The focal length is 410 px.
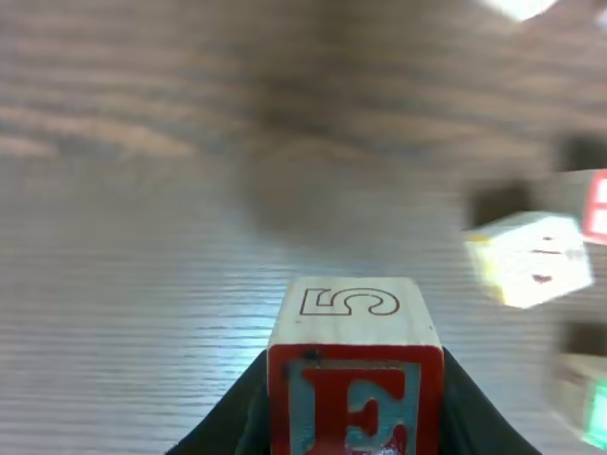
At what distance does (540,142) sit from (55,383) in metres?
0.249

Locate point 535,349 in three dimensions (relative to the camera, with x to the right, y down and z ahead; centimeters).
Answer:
(11.2, 5.9, 18.7)

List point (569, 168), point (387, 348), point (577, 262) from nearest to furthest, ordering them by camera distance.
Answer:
point (387, 348) < point (577, 262) < point (569, 168)

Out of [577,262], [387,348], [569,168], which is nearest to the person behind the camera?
[387,348]

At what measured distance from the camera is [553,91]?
0.581ft

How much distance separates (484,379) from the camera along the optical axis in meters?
0.189

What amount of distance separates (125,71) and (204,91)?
0.114ft

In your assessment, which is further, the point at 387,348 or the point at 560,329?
the point at 560,329

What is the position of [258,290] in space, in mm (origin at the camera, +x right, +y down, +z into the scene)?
(-20, 29, 191)

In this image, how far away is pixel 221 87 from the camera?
185mm

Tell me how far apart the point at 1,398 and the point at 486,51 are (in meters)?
0.270

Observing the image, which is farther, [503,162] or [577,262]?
[503,162]

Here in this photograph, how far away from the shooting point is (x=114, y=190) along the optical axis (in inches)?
7.49

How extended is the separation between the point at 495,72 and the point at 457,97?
21 mm

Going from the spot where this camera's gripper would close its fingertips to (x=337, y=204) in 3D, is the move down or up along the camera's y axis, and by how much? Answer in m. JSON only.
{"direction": "up", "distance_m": 0.044}

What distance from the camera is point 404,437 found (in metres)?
0.067

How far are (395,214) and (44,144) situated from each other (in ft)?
0.517

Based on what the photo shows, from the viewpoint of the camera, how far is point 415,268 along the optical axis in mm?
187

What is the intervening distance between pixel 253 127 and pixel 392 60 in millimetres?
69

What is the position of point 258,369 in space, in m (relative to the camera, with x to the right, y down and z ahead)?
(-0.009, 0.029, 0.084)

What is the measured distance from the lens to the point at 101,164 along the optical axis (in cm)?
19.0

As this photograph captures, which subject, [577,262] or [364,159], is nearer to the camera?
[577,262]

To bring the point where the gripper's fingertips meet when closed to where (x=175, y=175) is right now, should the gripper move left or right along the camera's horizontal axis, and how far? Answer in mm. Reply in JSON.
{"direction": "left", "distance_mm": 65}

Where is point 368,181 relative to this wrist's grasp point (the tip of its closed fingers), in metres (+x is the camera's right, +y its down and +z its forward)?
(0.021, -0.055, 0.090)

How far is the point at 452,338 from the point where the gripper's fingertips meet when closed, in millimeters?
114

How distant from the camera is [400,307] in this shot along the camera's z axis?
0.081 metres

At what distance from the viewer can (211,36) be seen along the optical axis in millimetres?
183
